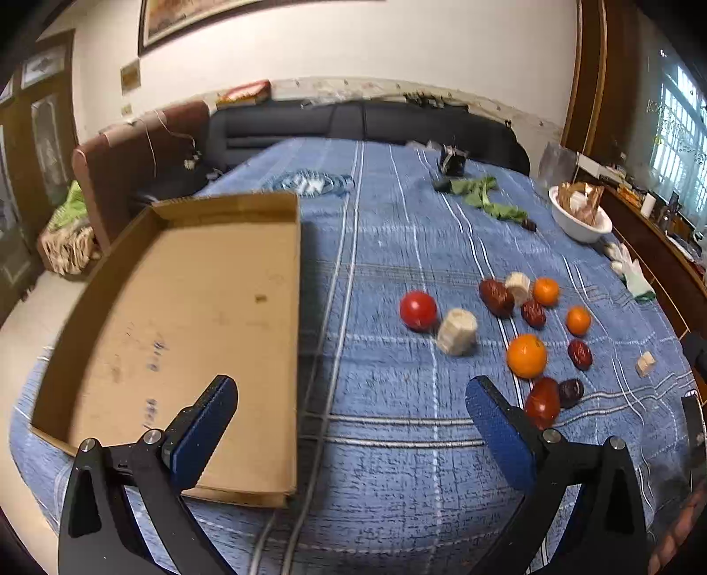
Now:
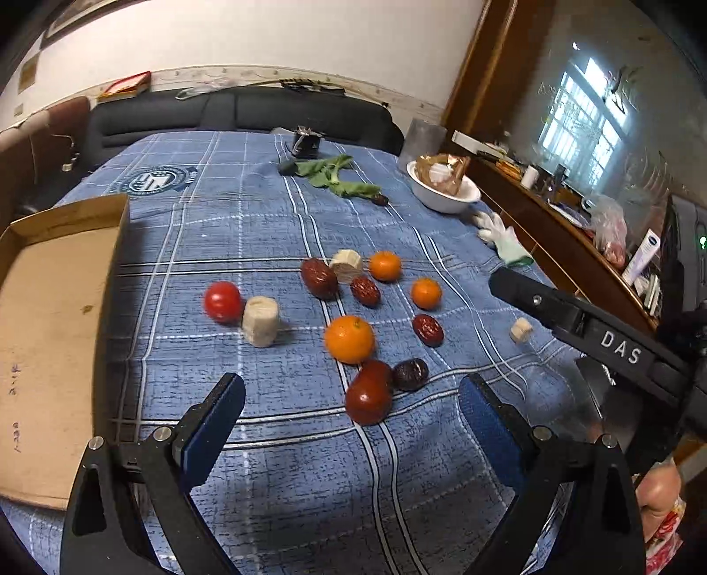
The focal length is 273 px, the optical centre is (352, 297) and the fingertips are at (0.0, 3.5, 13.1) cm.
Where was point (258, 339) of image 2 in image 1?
[453, 349]
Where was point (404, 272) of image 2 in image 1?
[559, 299]
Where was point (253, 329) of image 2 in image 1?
[453, 339]
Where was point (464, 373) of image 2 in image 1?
[604, 396]
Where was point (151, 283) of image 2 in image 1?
[334, 282]
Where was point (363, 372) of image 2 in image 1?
[539, 386]
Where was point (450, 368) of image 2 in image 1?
[596, 390]
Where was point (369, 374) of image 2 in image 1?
[546, 389]
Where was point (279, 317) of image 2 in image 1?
[475, 330]
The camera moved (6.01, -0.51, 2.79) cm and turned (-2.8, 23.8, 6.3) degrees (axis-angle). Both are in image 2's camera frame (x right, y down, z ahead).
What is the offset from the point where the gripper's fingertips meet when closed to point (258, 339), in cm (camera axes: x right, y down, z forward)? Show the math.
Same point in image 1: (453, 349)
Lens distortion: too large to triangulate
Depth ≈ 17.9 cm
Right of the camera ≈ -6.5 cm
Down from the camera ≈ 2.9 cm
Offset = (right, down, depth) - fingertips = (-6.5, 2.9, 17.9) - (0.0, 3.5, 13.1) = (-6.5, -0.6, 4.8) cm
Between the fingers? no
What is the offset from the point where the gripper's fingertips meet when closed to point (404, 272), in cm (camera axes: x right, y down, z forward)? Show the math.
Same point in image 1: (559, 299)
Lens distortion: too large to triangulate
Depth ≈ 29.9 cm
Right of the camera = (x - centre x) · depth / focal length = (404 - 352) · 29.9 / 273 = 5.7 cm
Down from the camera = (y - centre y) · depth / focal length = (272 - 297) · 29.9 / 273 = -2.7 cm
Offset = (right, down, depth) - fingertips = (5.7, -2.7, 29.9) - (0.0, 3.5, 13.1) = (5.7, -6.2, 16.8) cm
Between the fingers? no
